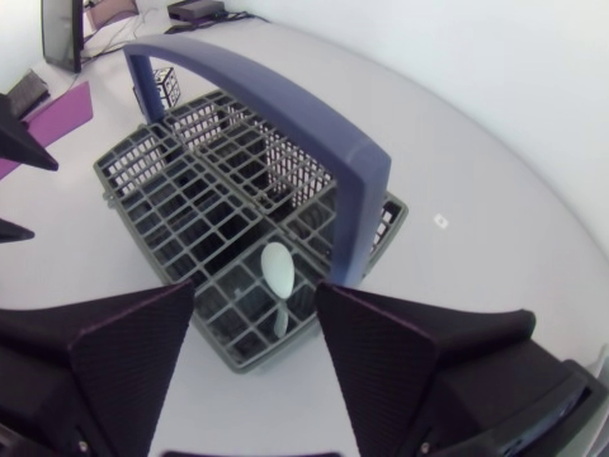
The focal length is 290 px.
In this image, the depth of the spoon at 277,274 is roughly 131 mm.
In this image, the depth of the spot at pixel 470,52 is roughly 378 mm.
In this image, the depth of the spot at pixel 225,20 is roughly 686 mm.
